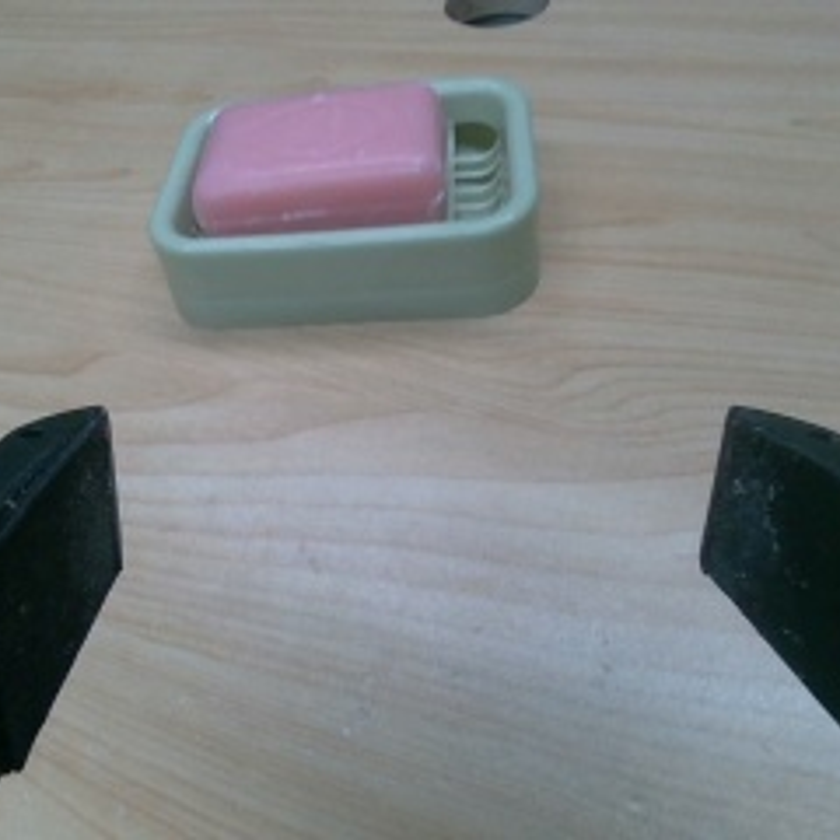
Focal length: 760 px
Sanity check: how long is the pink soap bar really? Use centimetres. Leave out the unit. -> 7.6
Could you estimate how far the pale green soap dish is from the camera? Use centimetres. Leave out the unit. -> 23.3
